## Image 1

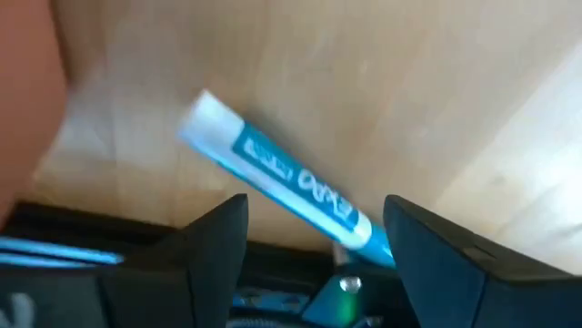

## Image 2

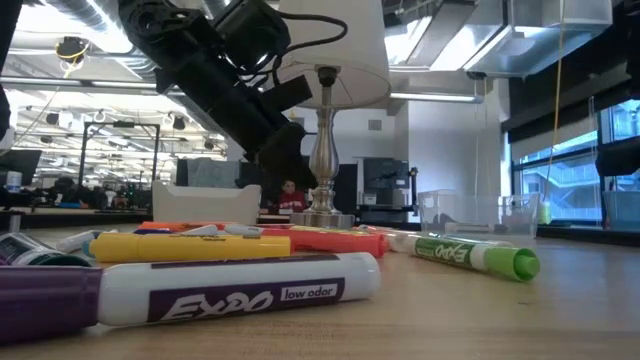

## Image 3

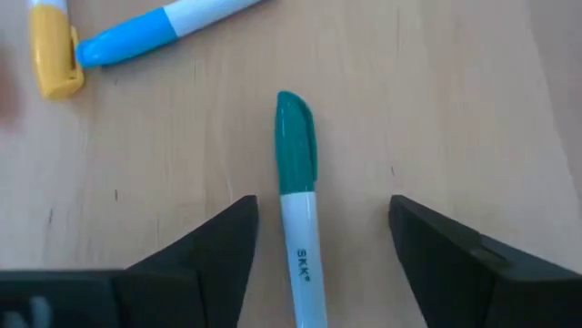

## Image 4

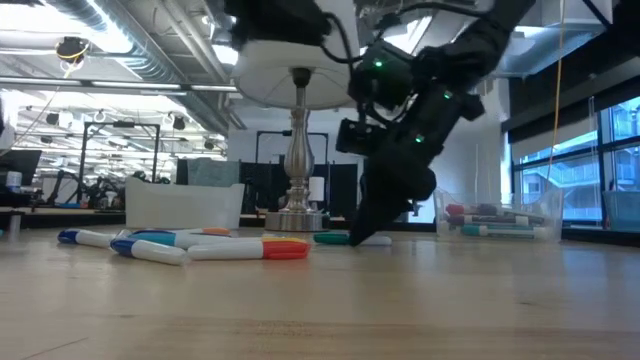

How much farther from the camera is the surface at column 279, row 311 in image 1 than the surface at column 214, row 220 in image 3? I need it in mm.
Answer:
80 mm.
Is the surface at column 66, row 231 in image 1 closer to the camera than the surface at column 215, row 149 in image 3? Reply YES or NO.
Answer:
NO.
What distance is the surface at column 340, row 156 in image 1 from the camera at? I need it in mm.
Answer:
120 mm.
